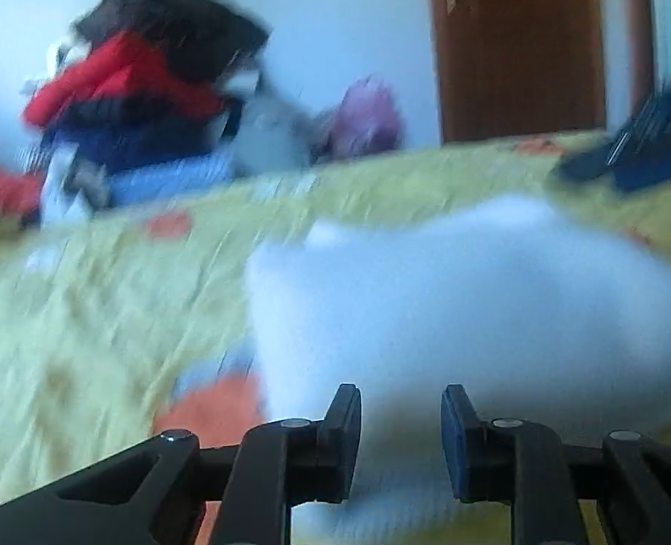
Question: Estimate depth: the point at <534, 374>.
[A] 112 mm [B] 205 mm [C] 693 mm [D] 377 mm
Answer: [B] 205 mm

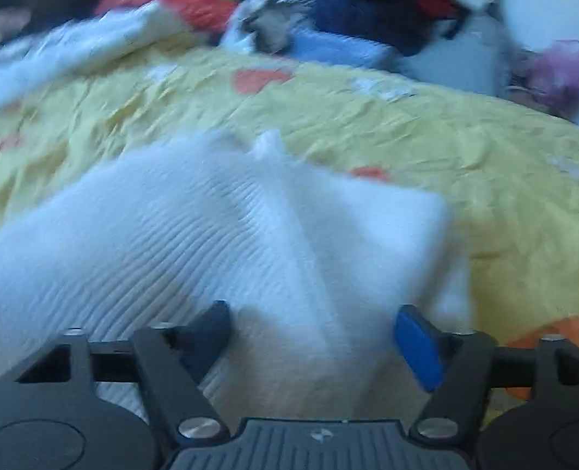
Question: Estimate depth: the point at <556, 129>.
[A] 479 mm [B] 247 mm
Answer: [A] 479 mm

